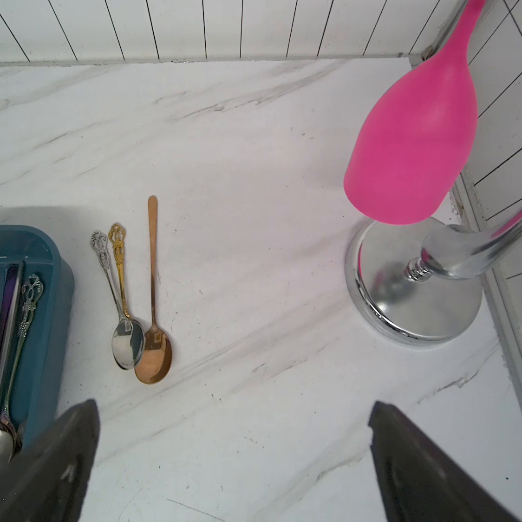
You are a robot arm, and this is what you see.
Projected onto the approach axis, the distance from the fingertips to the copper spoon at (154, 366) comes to sixteen centimetres.
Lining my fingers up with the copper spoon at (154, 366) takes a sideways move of eight centimetres to the left.
